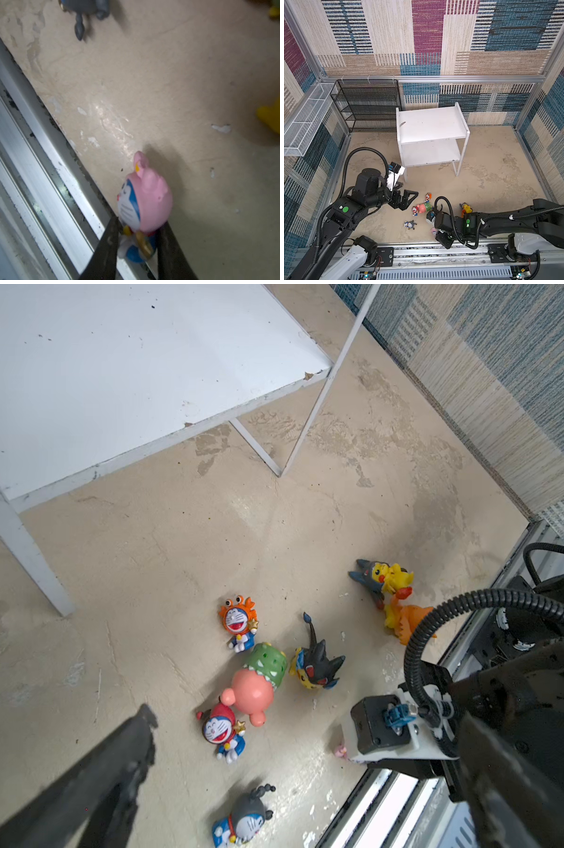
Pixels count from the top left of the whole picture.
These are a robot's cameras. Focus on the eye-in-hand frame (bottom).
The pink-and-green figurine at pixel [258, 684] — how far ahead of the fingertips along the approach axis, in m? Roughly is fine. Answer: 0.15
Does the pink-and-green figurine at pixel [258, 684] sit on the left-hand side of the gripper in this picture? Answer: Yep
